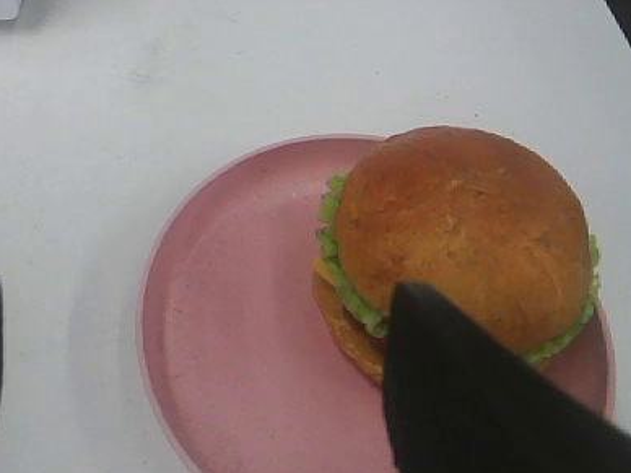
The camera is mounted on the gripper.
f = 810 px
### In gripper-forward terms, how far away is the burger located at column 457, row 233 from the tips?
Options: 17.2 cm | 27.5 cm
17.2 cm

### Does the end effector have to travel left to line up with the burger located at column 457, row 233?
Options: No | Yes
No

